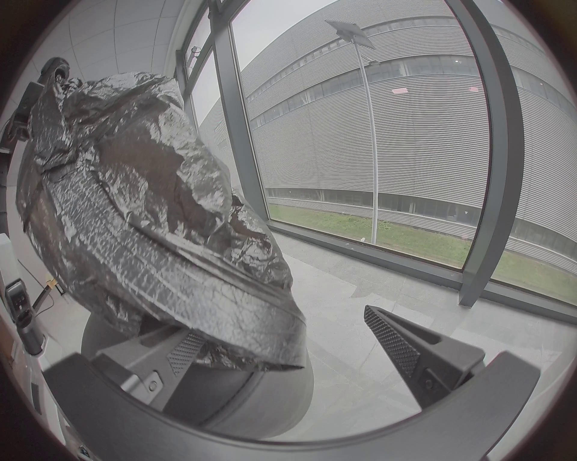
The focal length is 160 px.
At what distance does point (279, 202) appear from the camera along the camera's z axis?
3.326 ft

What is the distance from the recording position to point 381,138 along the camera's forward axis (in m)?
0.485

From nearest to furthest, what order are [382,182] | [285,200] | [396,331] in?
[396,331], [382,182], [285,200]

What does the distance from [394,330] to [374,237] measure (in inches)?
29.53

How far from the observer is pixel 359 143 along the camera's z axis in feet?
1.805

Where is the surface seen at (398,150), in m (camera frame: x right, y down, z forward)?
(0.404, -0.296, 0.460)

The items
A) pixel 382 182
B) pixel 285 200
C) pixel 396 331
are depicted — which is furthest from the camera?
pixel 285 200

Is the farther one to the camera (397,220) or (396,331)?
(397,220)

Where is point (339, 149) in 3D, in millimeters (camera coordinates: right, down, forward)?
(225, -361, 622)

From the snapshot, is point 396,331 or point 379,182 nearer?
point 396,331

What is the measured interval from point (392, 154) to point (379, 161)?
0.199 ft

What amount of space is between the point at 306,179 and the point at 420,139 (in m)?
0.572

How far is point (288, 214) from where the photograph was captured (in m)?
1.019

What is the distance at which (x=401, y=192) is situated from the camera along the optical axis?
52.0 cm

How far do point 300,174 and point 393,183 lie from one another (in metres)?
0.478

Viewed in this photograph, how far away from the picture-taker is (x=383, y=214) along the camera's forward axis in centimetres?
62.1

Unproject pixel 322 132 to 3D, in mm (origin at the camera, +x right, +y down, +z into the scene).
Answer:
(161, -457, 645)

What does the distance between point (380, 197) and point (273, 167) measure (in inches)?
25.59

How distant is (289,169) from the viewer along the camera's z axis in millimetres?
867

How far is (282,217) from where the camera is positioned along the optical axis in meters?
1.082

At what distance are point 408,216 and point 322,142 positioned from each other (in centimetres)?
50.2

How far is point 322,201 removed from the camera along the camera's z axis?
2.771 feet

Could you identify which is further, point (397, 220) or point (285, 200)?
point (285, 200)
